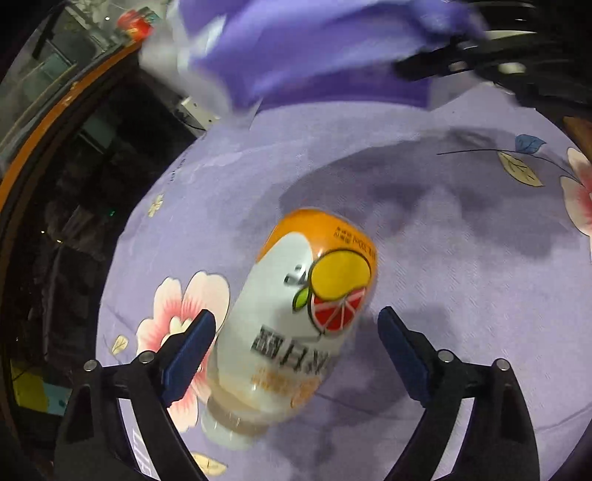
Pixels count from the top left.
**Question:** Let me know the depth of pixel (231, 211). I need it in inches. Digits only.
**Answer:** 8

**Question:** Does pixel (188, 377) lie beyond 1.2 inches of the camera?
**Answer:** yes

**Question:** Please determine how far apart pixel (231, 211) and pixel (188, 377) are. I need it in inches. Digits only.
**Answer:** 6

